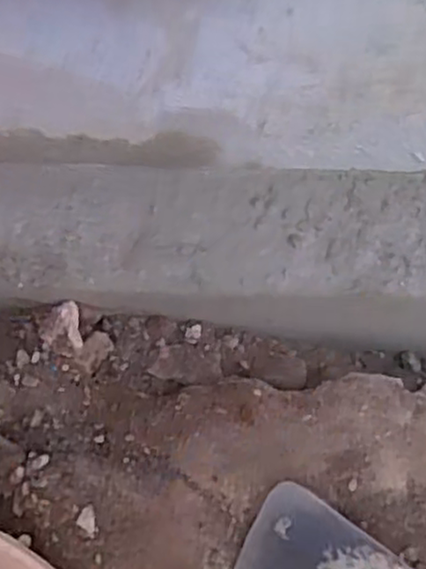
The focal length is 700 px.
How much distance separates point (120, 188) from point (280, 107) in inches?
10.44

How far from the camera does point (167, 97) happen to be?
2.560ft

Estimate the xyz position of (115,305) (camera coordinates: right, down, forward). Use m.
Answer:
(-0.129, 0.026, 0.935)

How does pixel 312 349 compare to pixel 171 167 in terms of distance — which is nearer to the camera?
pixel 171 167

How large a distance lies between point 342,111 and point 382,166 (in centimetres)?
13.3

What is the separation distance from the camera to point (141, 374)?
3.093 feet

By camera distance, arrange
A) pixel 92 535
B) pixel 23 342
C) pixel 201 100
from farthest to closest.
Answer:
pixel 23 342
pixel 92 535
pixel 201 100

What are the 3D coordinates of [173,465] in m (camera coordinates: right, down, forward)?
(-0.048, 0.221, 0.885)

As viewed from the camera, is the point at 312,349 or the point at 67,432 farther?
the point at 312,349

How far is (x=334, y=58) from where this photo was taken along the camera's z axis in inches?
27.73

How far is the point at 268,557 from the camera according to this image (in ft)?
2.709

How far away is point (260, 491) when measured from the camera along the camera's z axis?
86.9cm

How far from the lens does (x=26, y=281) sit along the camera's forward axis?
35.82 inches

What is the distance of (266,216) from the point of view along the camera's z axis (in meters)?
0.893

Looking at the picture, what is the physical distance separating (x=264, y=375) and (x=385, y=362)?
204 millimetres

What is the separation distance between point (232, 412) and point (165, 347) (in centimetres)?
13.2

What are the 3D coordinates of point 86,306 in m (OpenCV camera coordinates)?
(-0.167, 0.027, 0.936)

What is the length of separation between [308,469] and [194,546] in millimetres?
162

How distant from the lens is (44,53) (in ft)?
2.456

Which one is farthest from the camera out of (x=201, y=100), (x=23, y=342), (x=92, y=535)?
(x=23, y=342)

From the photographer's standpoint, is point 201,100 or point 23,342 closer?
point 201,100

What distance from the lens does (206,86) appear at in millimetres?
758

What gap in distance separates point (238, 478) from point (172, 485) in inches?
3.15
